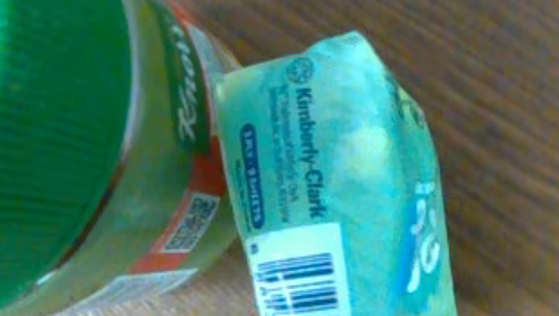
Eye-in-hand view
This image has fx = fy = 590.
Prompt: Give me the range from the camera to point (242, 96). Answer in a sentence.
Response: The camera sees point (242, 96) at a depth of 8.4 centimeters.

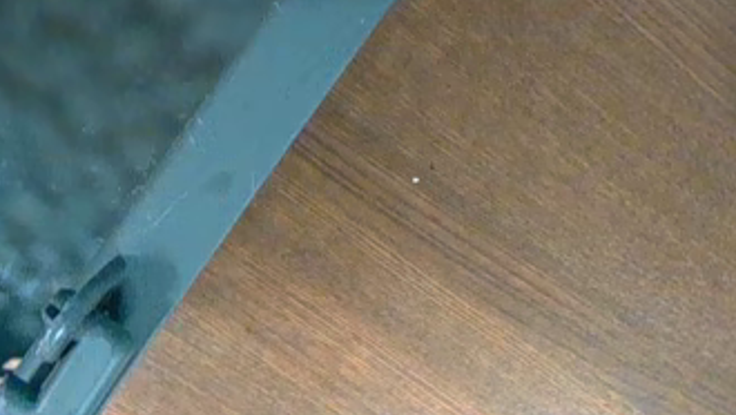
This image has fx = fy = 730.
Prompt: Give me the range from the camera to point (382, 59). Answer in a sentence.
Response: The camera sees point (382, 59) at a depth of 40.3 centimeters.

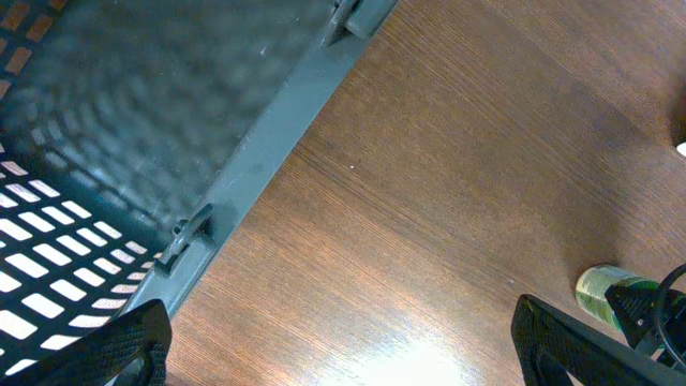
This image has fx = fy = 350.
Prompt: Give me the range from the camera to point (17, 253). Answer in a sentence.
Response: The camera sees point (17, 253) at a depth of 25.4 centimeters.

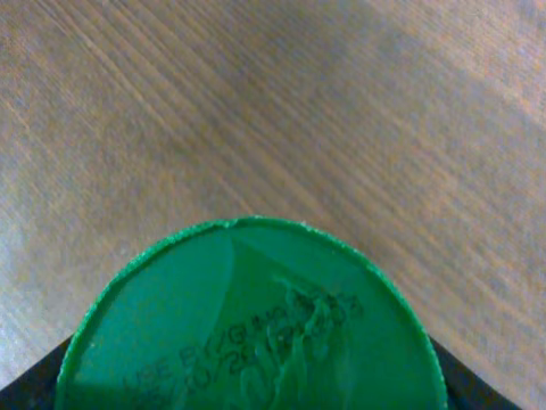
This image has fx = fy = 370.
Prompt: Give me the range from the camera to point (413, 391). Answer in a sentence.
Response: The camera sees point (413, 391) at a depth of 6.2 centimeters.

